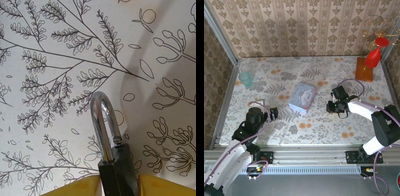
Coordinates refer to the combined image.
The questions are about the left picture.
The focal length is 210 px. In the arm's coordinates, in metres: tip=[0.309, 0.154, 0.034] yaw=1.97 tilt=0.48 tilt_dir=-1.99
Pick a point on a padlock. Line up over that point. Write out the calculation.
Padlock: at (116, 183)
Spot straight below the gripper: (120, 184)
Offset right in the image ≈ 0.000 m
Offset up in the image ≈ 0.002 m
Image right, in the arm's axes = (cos(yaw), sin(yaw)) = (cos(1.97), sin(1.97)) = (-0.389, 0.921)
Image up, in the arm's axes = (-sin(yaw), cos(yaw)) = (-0.921, -0.389)
Move = offset right × image right + offset up × image up = 0.000 × (-0.389, 0.921) + 0.002 × (-0.921, -0.389) = (-0.002, -0.001) m
Target = tip + move = (0.309, 0.154) + (-0.002, -0.001) = (0.307, 0.153) m
Length of the move = √((-0.002)² + (-0.001)²) = 0.002 m
Lined up already (within 0.02 m)? 0.002 < 0.02, so yes
